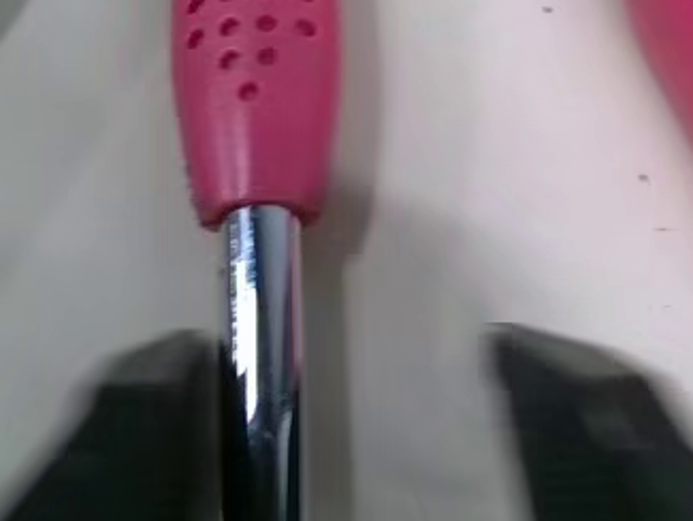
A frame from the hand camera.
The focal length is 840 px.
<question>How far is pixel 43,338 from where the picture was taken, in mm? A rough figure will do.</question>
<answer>96 mm</answer>
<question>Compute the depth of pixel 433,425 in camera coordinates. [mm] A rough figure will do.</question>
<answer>97 mm</answer>
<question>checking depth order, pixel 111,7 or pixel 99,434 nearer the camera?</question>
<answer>pixel 99,434</answer>
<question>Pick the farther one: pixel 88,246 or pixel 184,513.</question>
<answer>pixel 88,246</answer>
